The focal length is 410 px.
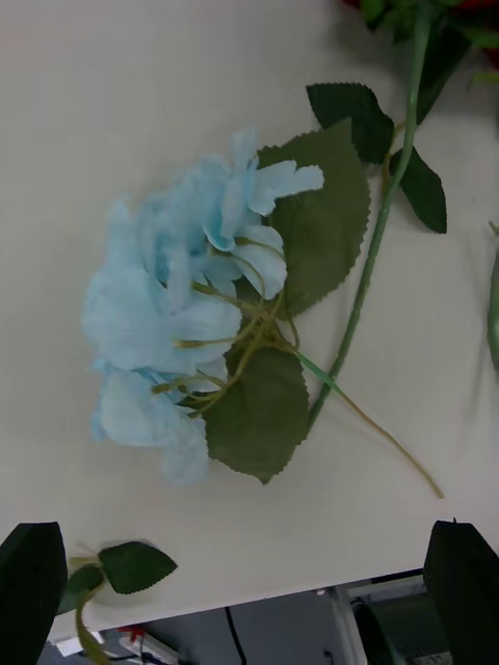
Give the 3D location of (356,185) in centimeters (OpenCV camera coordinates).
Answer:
(6.1, -8.2, 22.7)

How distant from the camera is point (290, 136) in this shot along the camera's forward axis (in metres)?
0.23

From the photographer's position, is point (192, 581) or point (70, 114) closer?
point (70, 114)

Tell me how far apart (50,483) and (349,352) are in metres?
0.22

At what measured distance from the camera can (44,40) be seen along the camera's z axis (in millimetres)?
195

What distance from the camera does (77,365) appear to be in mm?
245

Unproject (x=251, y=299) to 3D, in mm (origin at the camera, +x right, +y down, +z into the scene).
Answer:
(2, -17, 211)

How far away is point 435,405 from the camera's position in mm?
295

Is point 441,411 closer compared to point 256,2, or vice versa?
point 256,2

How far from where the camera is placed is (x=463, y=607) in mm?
85

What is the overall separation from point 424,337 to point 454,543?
0.672ft

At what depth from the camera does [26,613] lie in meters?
0.09

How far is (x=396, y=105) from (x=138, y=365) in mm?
201

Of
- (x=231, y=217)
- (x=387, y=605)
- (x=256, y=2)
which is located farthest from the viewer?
(x=387, y=605)

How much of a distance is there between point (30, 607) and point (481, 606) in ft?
0.30

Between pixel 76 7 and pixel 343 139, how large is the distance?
0.475 ft

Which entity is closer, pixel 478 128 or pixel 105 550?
pixel 478 128

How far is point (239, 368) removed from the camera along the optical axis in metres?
0.25

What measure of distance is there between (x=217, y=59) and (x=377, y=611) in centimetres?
65.5

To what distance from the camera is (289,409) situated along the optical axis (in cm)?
25.8

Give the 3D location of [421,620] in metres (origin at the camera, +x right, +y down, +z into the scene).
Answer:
(0.233, 0.386, 0.539)

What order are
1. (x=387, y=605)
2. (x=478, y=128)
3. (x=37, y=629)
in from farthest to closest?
(x=387, y=605)
(x=478, y=128)
(x=37, y=629)

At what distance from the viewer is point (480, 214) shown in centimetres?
25.6
